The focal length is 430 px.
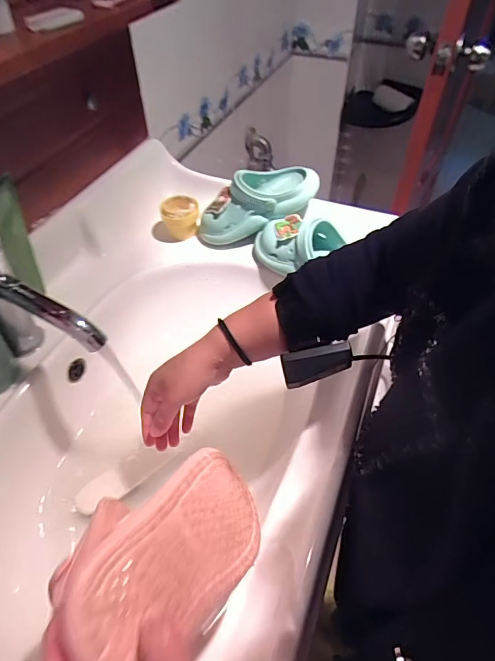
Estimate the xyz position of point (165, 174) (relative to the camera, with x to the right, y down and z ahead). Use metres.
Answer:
(-0.139, -0.265, 0.731)

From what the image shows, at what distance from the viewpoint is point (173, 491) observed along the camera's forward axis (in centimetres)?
28.8

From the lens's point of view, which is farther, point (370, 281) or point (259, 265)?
point (259, 265)

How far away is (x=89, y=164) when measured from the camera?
2.255 feet

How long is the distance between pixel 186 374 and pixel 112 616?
23.0 cm

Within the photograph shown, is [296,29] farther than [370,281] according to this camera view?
Yes

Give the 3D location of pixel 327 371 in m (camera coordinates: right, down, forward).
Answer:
(0.080, 0.041, 0.427)

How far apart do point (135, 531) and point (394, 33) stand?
6.018ft

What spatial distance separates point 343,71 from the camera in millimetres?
1462

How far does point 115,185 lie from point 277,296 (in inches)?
15.34

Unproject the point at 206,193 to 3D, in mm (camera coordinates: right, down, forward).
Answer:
(-76, -253, 796)

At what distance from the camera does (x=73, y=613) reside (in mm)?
217

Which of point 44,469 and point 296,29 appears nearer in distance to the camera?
point 44,469

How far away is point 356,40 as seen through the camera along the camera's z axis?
4.689ft

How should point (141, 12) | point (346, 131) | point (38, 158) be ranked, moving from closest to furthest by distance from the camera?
1. point (141, 12)
2. point (38, 158)
3. point (346, 131)

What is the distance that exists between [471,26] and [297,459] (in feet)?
3.17

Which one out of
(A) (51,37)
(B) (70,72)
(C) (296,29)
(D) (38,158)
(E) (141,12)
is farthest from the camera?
(C) (296,29)

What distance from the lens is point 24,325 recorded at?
0.52 metres

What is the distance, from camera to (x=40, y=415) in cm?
51.0

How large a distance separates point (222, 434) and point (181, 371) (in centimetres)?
18.7

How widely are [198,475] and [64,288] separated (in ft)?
1.29

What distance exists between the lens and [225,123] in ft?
3.67

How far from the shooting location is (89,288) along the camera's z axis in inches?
24.07
